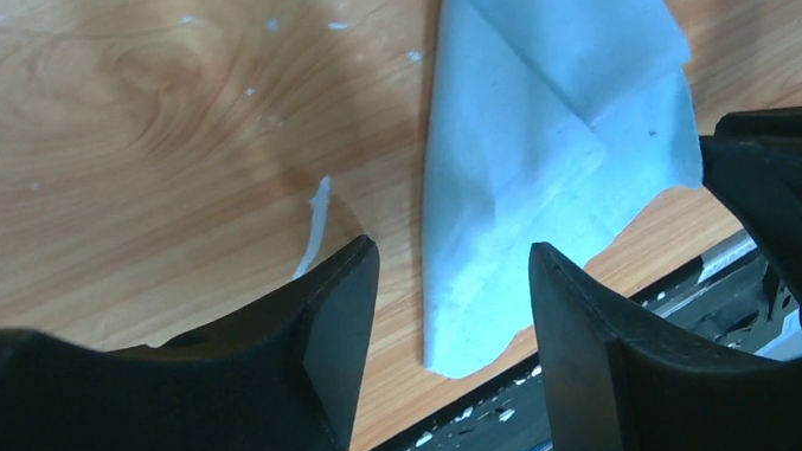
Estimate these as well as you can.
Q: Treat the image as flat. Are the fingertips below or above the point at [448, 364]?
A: The fingertips appear above the point at [448, 364] in the image.
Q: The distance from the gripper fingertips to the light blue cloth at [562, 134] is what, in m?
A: Around 0.050 meters, I'd say.
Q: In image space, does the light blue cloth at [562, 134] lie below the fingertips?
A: No.
